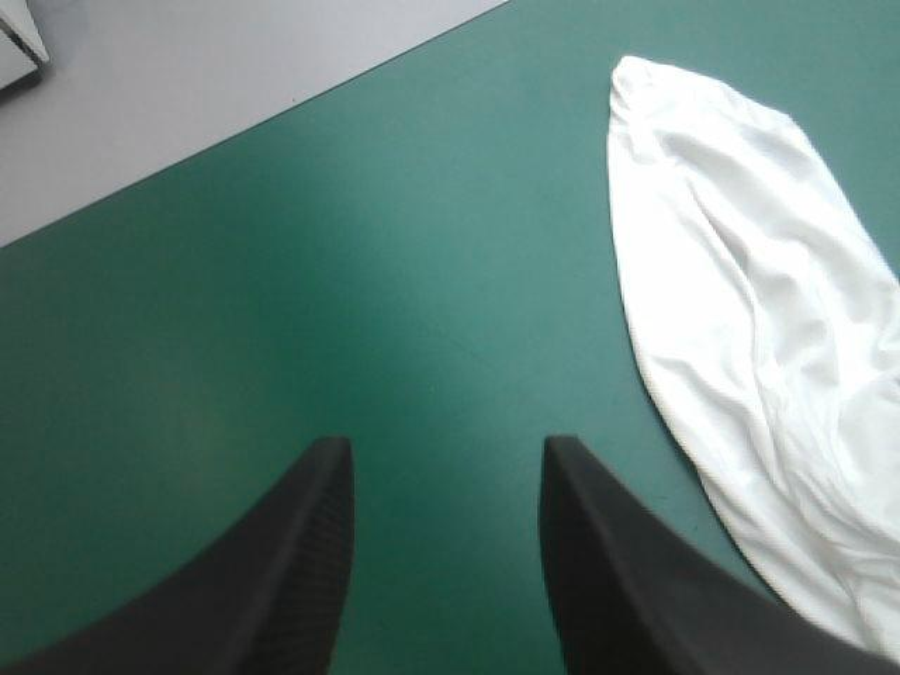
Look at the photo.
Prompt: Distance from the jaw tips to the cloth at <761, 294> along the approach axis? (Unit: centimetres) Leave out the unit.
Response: 31.6

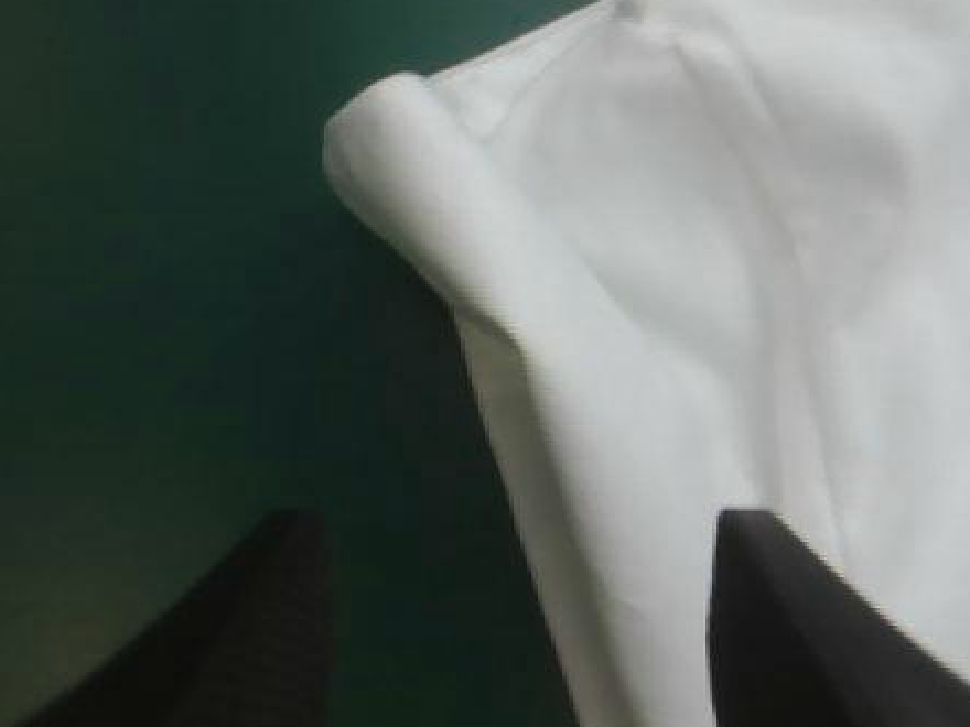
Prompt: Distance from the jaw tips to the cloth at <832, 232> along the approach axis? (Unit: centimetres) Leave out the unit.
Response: 11.8

